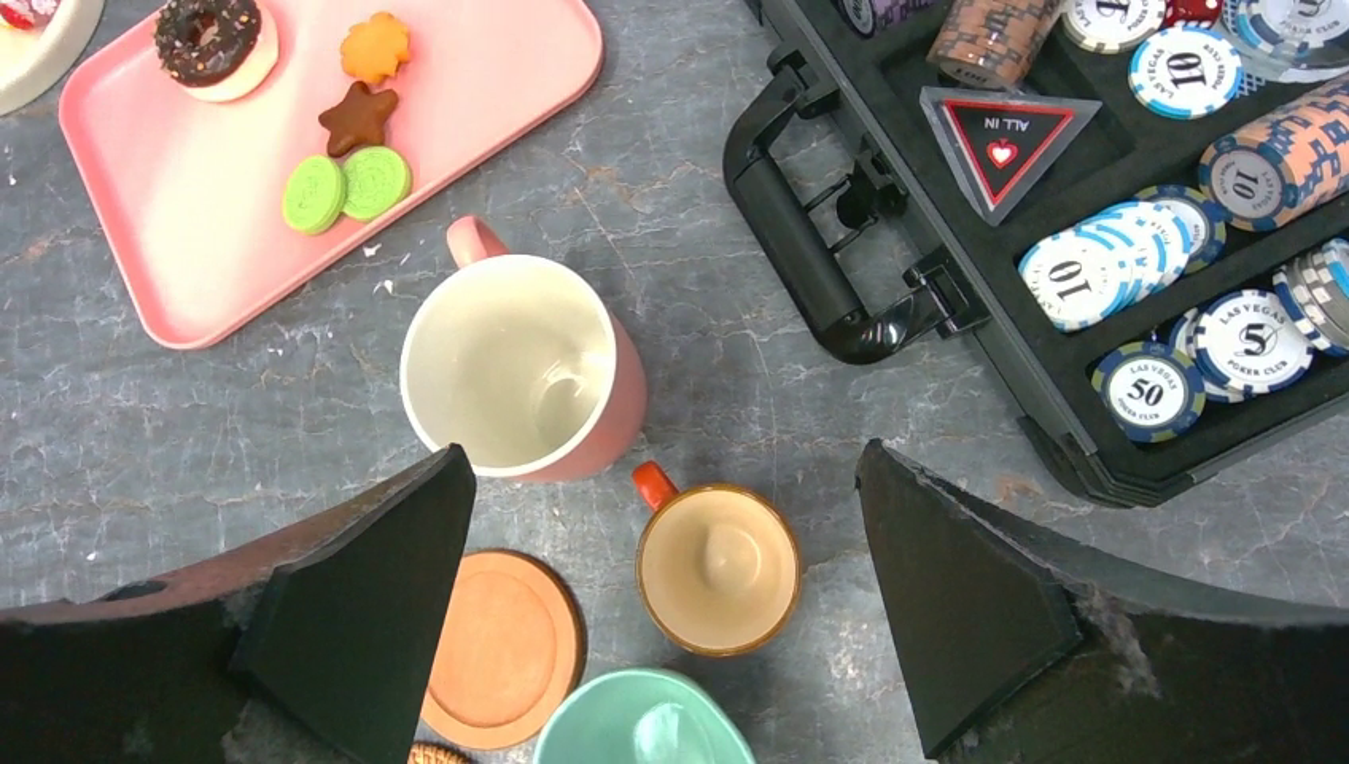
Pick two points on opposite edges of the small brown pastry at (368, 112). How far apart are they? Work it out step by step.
Real size ≈ 4.5 cm
Edges: (323, 126), (396, 104)
Size in pixels = sqrt((396 - 323)^2 + (126 - 104)^2) = 76 px
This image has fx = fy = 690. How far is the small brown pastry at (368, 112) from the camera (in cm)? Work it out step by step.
Distance = focal length * real size / size in pixels = 690 * 4.5 / 76 = 40.9 cm
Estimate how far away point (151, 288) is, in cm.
39.9
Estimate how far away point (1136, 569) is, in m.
0.081
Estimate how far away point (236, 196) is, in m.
0.405
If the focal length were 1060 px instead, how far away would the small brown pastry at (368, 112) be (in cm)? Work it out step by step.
Distance = focal length * real size / size in pixels = 1060 * 4.5 / 76 = 62.8 cm
